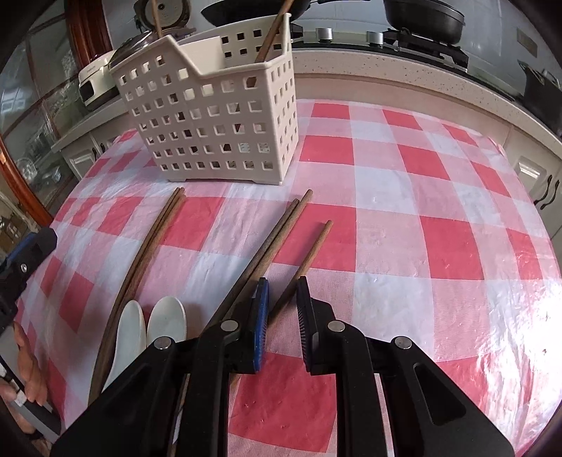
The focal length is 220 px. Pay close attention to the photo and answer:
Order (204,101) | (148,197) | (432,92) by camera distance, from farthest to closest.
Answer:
(432,92) > (148,197) > (204,101)

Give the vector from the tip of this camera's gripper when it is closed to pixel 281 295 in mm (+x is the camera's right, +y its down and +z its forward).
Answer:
(-1, 3, 1)

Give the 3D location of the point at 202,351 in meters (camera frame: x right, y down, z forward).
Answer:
(-0.027, 0.041, 0.063)

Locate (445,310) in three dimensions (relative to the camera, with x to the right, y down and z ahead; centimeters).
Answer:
(10.8, 5.2, 10.6)

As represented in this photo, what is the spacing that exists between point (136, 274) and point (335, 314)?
0.504 feet

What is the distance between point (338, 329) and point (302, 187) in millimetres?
134

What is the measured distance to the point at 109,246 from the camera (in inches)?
6.89

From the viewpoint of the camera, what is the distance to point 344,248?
0.146 metres

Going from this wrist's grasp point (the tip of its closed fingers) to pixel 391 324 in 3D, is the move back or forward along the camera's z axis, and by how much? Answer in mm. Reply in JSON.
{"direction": "back", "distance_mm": 19}

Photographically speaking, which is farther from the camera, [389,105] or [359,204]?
[389,105]

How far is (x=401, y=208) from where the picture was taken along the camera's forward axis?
0.531 feet

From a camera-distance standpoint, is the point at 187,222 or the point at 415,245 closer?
the point at 415,245

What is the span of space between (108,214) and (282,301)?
0.794 feet

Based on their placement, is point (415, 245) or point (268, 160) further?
point (268, 160)

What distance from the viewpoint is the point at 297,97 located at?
0.326m

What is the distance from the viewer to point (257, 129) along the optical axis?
14.7 cm

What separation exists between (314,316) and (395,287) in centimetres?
6.9

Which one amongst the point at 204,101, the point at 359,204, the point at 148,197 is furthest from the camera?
the point at 148,197

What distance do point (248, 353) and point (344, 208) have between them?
0.132 metres

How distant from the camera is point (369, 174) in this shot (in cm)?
19.0

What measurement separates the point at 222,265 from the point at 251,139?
0.097 meters

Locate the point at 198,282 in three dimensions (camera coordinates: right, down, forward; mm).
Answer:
(-59, 35, 142)

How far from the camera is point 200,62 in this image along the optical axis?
0.435ft

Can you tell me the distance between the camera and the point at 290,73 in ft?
0.503

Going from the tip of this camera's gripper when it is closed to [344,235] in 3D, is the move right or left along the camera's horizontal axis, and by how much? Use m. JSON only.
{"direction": "right", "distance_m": 0.044}

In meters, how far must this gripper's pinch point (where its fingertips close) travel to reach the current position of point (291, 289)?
0.005

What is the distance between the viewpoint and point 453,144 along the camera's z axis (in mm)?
220
